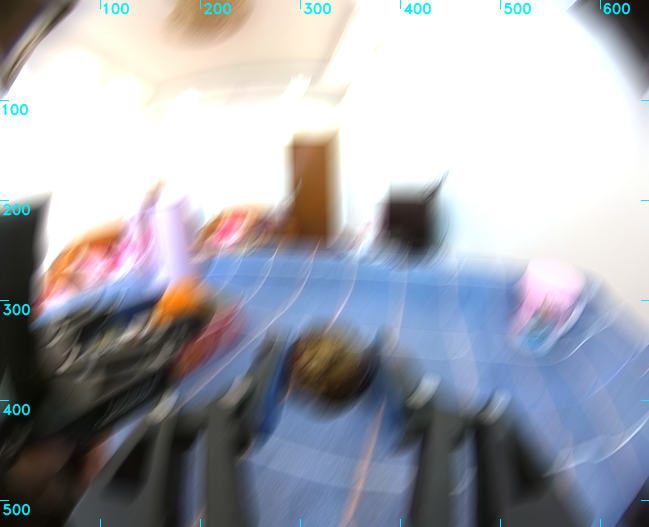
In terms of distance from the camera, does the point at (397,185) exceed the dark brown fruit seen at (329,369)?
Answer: Yep.
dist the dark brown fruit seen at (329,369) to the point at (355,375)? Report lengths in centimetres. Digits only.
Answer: 1.1
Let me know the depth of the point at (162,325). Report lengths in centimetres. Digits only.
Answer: 12.4
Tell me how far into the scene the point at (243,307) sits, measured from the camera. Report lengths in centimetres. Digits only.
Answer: 40.9
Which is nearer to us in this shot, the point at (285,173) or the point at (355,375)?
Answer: point at (355,375)
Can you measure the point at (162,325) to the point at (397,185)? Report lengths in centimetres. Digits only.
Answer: 238.5
